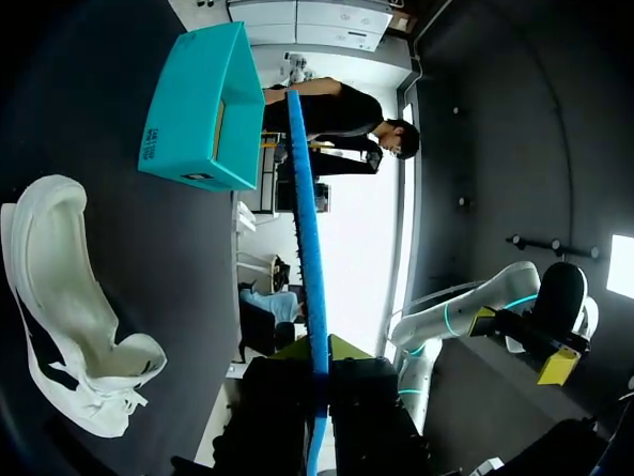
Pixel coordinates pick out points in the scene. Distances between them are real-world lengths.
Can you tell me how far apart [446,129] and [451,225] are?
1502 mm

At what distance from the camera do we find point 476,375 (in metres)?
1.991

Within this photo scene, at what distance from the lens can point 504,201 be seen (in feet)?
6.439

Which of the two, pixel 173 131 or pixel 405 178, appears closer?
pixel 173 131

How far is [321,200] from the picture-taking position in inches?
109.90

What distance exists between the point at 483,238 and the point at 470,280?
622mm

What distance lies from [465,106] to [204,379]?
13.020ft

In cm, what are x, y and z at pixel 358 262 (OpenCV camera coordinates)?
(60.6, 35.6, 323.8)

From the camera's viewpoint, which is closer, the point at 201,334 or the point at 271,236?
the point at 201,334

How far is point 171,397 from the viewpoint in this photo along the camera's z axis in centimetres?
30.9

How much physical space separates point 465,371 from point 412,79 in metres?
4.458

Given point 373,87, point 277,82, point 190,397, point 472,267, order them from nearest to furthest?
point 190,397 < point 277,82 < point 472,267 < point 373,87

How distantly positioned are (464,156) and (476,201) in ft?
2.350

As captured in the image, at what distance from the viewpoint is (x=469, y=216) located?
262.8 cm

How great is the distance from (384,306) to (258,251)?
2107 millimetres

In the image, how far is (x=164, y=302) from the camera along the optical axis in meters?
0.360

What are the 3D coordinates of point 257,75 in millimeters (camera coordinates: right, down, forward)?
(-154, -415, 452)

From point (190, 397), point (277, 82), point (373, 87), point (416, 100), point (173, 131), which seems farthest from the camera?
point (373, 87)

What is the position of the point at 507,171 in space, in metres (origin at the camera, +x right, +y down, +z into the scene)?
(2.219, -0.820, 1.867)

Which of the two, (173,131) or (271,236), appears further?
(271,236)

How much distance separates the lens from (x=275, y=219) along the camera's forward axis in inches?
120.17

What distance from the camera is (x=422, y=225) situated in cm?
297.8

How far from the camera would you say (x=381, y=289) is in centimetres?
332.9
